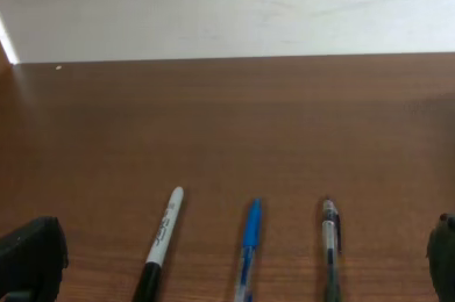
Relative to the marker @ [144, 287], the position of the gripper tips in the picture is higher.
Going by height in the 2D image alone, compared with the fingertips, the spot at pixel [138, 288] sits lower.
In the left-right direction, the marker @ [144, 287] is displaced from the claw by 3.0 inches to the left.
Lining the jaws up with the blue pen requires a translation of 0.3 inches to the left and 6.4 inches down.
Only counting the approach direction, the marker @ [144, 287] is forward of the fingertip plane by 4.3 inches.
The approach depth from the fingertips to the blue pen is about 4.5 inches.
